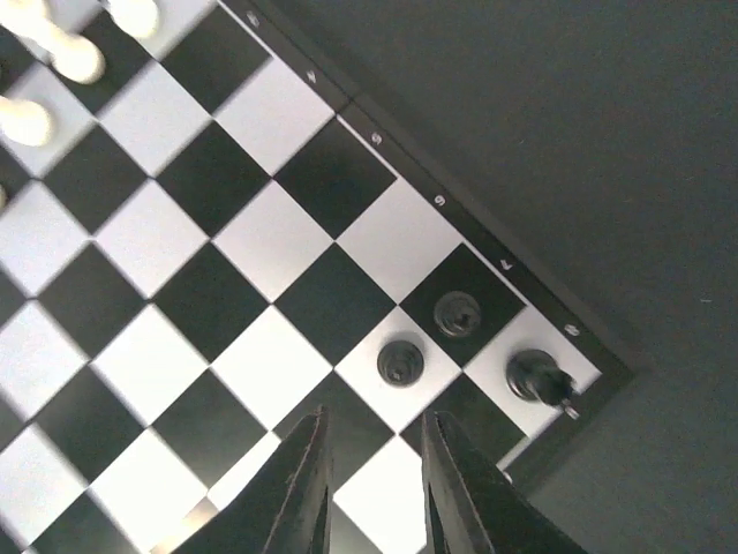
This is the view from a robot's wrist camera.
- end effector tip to the pawn near [27, 124] distance: 169 mm
